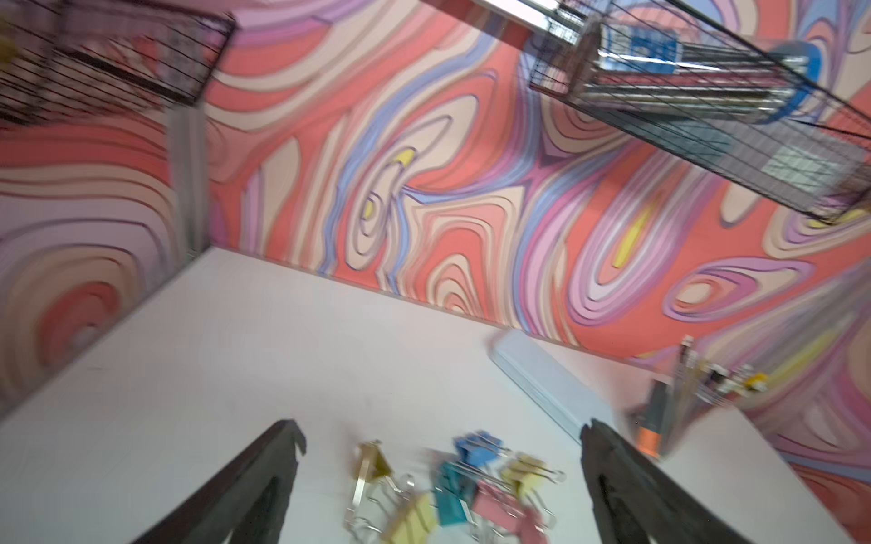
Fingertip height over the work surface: 10.6 inches
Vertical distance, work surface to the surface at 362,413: 0.0 inches
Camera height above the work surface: 14.0 inches
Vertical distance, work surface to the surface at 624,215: 10.2 inches
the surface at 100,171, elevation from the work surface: 5.9 inches
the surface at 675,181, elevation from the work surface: 13.2 inches
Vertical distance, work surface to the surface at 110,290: 0.7 inches
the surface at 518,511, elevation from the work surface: 0.6 inches
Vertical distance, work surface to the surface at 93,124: 7.7 inches
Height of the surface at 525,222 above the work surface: 7.6 inches
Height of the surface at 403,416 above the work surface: 0.0 inches
